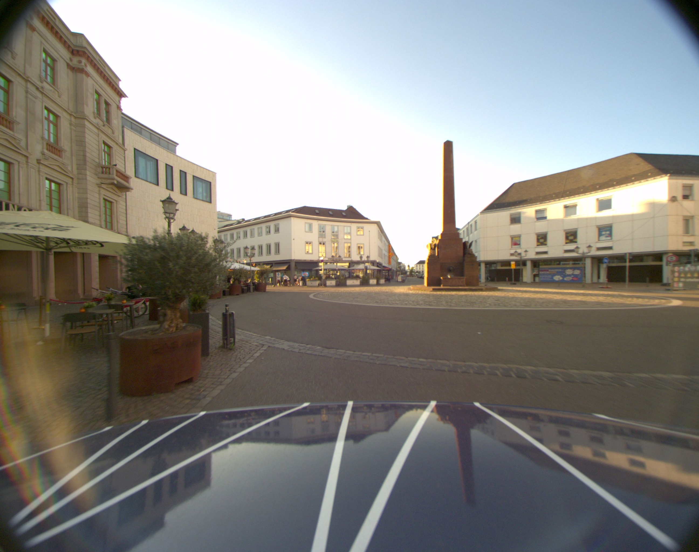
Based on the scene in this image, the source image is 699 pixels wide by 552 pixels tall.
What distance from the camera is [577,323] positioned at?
279 inches

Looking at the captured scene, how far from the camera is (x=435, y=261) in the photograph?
18320 mm

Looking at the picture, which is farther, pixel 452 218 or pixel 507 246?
pixel 507 246

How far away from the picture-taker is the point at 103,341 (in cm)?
635

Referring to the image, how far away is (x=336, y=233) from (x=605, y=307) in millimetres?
36413

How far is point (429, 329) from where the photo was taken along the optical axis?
278 inches

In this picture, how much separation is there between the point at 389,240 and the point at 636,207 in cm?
4587

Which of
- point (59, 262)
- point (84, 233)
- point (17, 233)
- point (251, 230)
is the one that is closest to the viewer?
point (17, 233)

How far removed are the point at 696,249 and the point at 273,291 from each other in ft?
151

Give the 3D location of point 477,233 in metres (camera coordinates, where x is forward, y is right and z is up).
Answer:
(42.44, 21.85, 7.89)

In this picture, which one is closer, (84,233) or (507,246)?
(84,233)

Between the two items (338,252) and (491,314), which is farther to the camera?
(338,252)

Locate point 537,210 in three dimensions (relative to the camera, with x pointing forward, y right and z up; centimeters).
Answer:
(3608, 2736, 1001)

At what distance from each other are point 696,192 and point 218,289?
46324 millimetres

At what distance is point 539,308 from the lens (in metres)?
9.67

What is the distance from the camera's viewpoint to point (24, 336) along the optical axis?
6.82m

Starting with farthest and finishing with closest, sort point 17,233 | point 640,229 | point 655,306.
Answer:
point 640,229 → point 655,306 → point 17,233

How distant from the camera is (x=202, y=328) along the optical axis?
461 cm

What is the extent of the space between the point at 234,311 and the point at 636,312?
51.7ft

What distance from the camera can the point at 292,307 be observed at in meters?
12.3

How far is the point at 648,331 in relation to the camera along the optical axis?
6042mm

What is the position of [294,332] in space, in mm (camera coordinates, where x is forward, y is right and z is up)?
(7157, -1652, -1571)

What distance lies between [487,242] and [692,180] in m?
20.4
